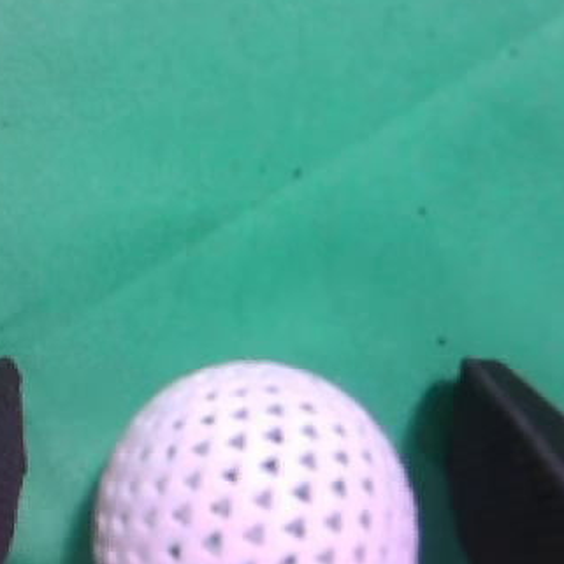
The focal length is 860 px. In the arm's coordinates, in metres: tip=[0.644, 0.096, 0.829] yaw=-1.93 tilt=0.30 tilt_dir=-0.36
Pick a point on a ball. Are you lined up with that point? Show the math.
Ball: at (257, 501)
Spot straight below the gripper: (244, 426)
Offset right in the image ~ 0.001 m
Offset up in the image ~ 0.003 m
Image right, in the arm's axes = (cos(yaw), sin(yaw)) = (cos(-1.93), sin(-1.93)) = (-0.352, -0.936)
Image up, in the arm's axes = (-sin(yaw), cos(yaw)) = (0.936, -0.352)
Move = offset right * image right + offset up * image up = 0.001 * (-0.352, -0.936) + 0.003 * (0.936, -0.352) = (0.002, -0.002) m
Goal = tip + move = (0.644, 0.096) + (0.002, -0.002) = (0.646, 0.094) m
Distance to move = sqrt(0.002**2 + (-0.002)**2) = 0.003 m
Lined up (within 0.02 m)? 0.003 < 0.02, so yes
